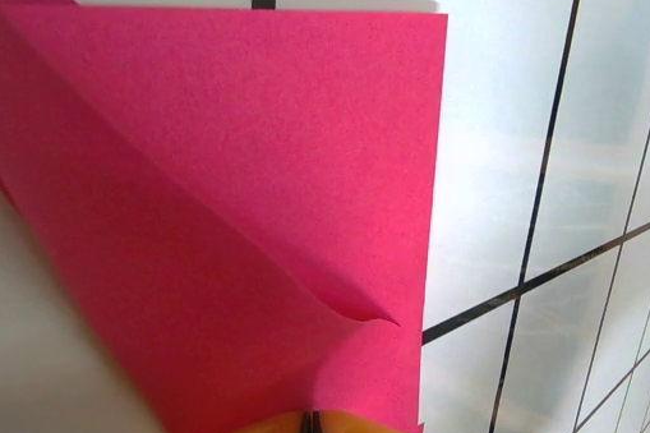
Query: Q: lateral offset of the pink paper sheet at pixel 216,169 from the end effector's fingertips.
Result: left by 0.012 m
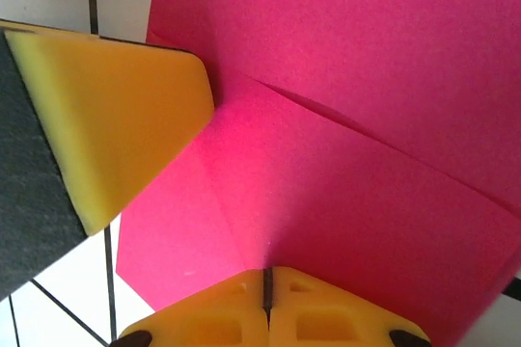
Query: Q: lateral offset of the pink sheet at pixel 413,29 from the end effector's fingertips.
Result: right by 0.023 m
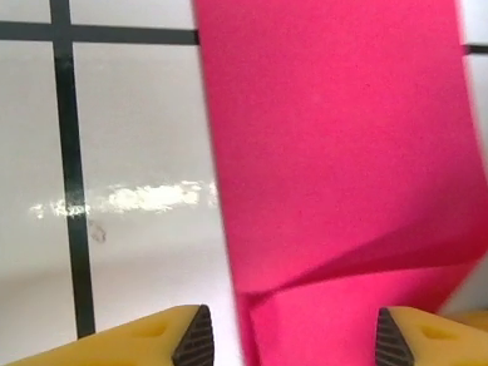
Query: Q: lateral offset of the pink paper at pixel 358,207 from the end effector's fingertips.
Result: right by 0.019 m
